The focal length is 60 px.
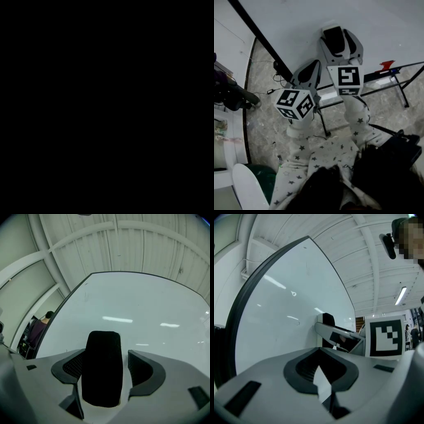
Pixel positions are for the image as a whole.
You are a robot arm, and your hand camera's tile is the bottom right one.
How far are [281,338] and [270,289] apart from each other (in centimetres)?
10.0

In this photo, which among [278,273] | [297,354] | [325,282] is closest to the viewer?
[297,354]

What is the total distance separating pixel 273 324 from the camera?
0.099 metres

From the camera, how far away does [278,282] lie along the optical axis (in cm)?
10.9

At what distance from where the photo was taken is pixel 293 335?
0.418 feet

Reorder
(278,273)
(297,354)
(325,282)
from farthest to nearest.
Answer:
(325,282) > (278,273) > (297,354)

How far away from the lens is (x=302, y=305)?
15.5 cm

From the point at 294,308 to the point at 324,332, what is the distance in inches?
3.47

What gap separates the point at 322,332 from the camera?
0.485 ft

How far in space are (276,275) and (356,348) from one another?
0.212 m

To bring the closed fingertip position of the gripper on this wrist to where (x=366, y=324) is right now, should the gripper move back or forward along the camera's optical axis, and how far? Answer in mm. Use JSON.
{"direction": "back", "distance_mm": 33}

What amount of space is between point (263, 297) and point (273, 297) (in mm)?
19

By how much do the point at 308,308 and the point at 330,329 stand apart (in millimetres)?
83

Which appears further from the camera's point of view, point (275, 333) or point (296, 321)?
point (296, 321)

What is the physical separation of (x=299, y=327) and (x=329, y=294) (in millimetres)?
239

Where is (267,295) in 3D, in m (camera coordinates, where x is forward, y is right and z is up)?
(0.092, -0.096, 0.043)

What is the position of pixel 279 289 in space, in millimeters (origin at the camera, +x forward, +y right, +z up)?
(111, -83, 62)

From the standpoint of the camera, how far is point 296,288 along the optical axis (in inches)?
5.63

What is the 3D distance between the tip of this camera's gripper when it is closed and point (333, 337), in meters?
0.029

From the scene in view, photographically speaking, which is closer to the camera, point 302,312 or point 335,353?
point 335,353

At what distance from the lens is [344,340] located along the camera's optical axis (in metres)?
0.108

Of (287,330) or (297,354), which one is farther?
(287,330)

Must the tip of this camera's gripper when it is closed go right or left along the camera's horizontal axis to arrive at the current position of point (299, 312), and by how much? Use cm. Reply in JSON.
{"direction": "left", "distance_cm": 5.6}

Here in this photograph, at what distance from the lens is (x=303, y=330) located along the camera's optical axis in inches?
5.90

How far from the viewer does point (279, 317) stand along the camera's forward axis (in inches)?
4.26

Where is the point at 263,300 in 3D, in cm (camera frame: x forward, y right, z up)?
(8.6, -9.9, 3.3)

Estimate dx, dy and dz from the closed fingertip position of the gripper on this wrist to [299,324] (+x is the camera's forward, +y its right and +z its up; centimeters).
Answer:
(3.2, -5.5, 4.0)
